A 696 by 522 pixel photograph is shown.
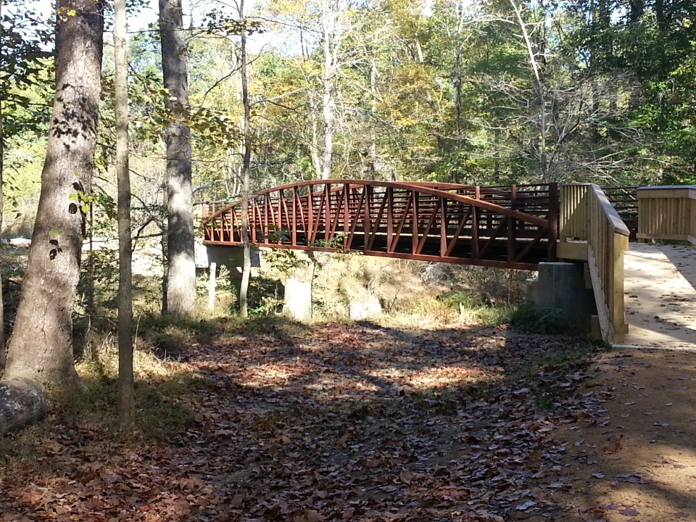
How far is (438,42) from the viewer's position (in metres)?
32.9

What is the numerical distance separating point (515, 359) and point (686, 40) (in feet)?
61.8

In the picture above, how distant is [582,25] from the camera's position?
1051 inches

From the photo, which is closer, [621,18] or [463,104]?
[621,18]

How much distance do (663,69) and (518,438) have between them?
22.7 m

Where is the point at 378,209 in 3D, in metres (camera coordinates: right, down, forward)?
(0.92, -1.58, 20.97)

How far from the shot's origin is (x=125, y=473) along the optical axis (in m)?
6.48

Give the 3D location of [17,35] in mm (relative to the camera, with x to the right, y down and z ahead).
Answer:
(-4298, -2931, 9240)

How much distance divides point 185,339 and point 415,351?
4.41 metres

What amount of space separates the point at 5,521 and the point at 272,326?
1038cm

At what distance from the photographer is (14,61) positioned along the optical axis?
929 cm

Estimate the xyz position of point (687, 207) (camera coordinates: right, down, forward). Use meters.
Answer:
(7.09, -1.11, 13.99)

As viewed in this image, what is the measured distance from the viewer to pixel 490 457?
594cm

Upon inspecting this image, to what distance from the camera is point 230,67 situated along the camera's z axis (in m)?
40.9

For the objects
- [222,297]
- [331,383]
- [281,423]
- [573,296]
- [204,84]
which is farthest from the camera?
[204,84]

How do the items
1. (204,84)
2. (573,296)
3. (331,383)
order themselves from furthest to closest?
1. (204,84)
2. (573,296)
3. (331,383)

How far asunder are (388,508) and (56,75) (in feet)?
21.6

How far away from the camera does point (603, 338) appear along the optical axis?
9.52 meters

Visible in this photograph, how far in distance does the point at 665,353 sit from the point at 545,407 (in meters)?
2.12

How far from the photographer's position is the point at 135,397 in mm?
8526

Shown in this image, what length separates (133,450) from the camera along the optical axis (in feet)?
23.3

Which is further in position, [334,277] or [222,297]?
[334,277]
